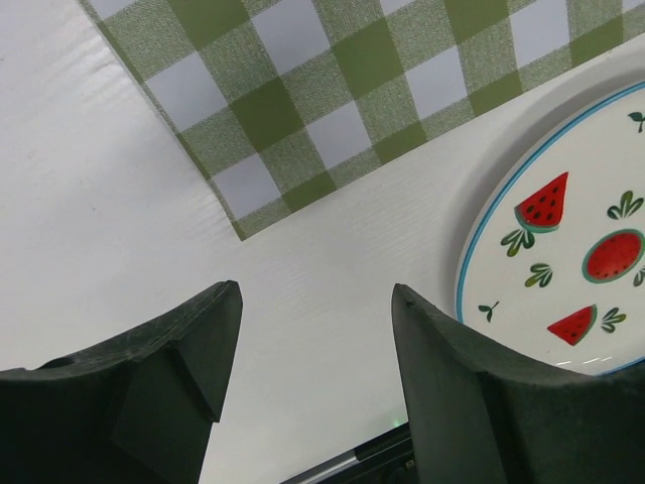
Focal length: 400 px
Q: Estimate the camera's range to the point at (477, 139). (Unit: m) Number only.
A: 0.197
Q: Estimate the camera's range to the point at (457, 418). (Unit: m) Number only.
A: 0.070
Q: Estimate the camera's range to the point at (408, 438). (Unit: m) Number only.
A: 0.314
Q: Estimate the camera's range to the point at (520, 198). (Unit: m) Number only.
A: 0.208
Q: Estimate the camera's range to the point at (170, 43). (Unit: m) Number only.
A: 0.157
